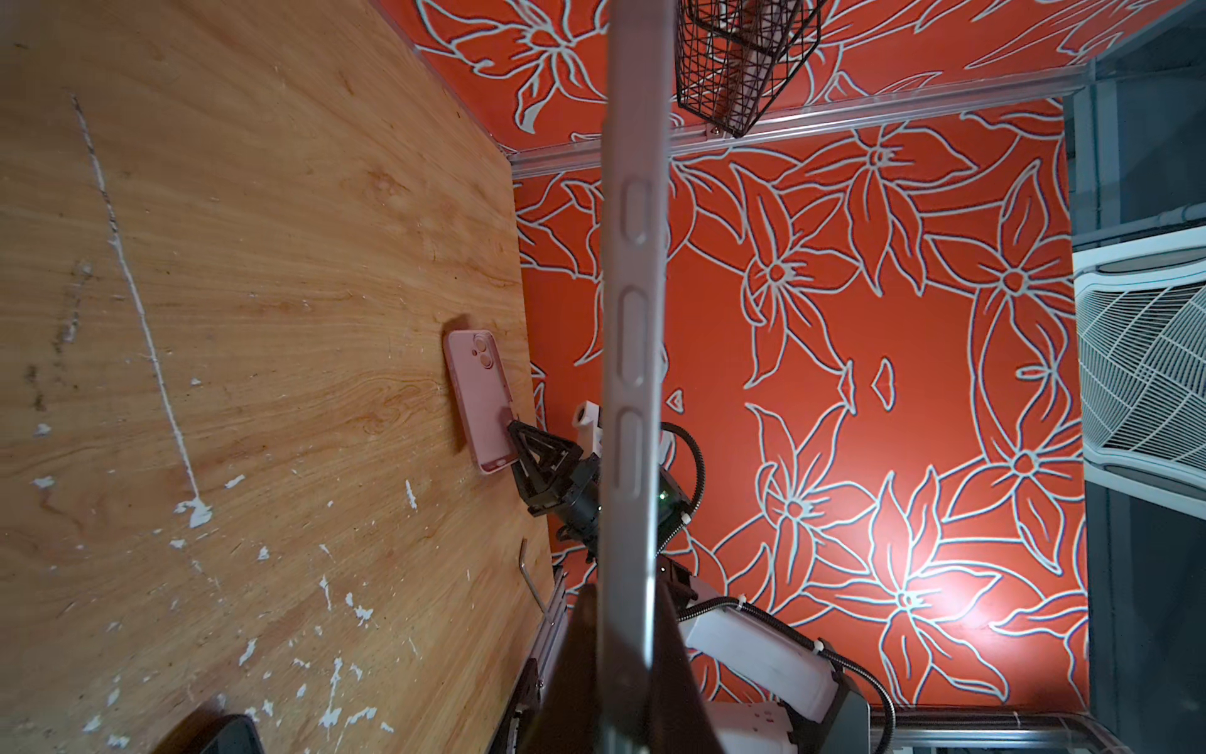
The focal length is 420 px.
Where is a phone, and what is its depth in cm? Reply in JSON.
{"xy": [471, 352], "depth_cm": 49.3}
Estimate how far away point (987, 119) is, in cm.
71.2
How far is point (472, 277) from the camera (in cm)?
53.6
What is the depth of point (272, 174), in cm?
26.4
